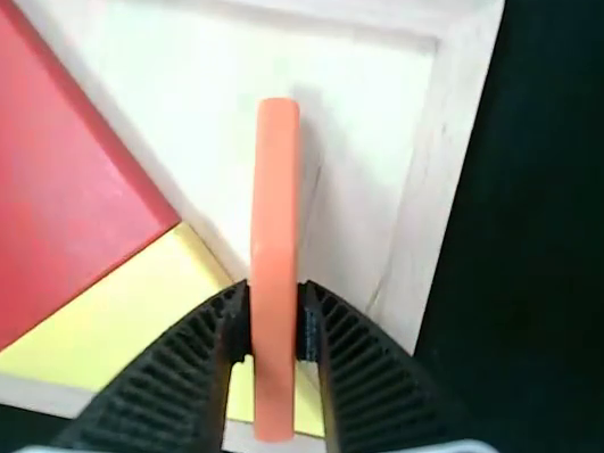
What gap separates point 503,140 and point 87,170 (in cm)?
10.0

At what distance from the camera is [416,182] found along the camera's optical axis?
0.124m

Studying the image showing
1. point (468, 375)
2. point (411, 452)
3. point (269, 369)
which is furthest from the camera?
point (468, 375)

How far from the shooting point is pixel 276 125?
111 mm

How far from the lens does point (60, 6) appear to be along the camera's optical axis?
0.119 m

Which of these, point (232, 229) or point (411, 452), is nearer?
point (411, 452)

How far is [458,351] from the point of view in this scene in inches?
5.38

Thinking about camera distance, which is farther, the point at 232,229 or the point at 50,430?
the point at 50,430

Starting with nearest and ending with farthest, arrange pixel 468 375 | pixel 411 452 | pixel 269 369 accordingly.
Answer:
1. pixel 411 452
2. pixel 269 369
3. pixel 468 375

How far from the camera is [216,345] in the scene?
0.341ft

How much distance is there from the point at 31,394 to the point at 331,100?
0.116 meters

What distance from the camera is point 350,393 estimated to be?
9.2 centimetres

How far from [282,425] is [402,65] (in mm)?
88

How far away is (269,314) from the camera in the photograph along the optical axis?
0.361ft

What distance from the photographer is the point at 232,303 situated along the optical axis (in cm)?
11.7

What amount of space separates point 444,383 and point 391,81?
0.081 metres

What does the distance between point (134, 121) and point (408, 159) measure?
6.7 cm

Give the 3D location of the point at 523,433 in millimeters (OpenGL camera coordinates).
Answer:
(61, -56, -141)

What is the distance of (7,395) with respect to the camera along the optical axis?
0.147 m

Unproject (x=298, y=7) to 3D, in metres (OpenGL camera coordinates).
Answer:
(-0.001, 0.049, -0.116)

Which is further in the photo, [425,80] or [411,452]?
[425,80]

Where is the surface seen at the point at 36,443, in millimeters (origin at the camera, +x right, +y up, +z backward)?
(-79, -64, -153)
